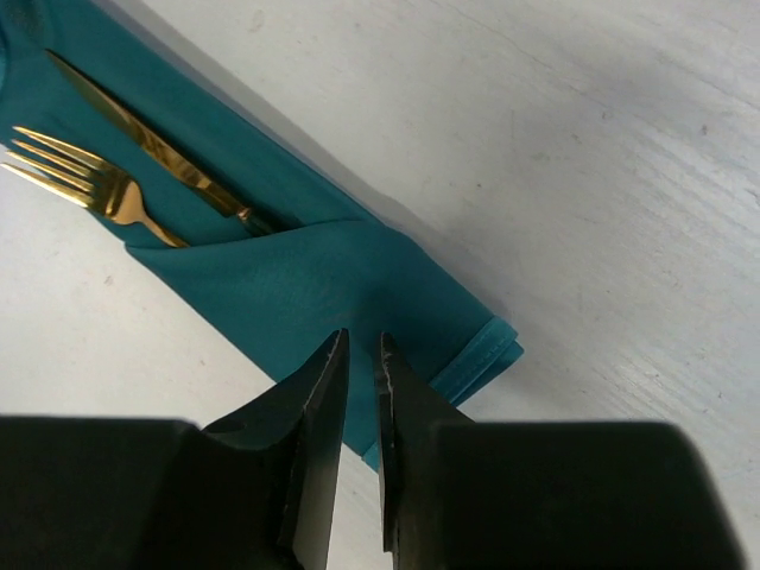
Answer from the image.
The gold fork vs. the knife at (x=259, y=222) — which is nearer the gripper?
the knife
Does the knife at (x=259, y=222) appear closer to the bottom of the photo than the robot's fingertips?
no
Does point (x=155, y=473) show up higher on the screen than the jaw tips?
no
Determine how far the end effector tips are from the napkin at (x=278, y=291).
5.2 cm
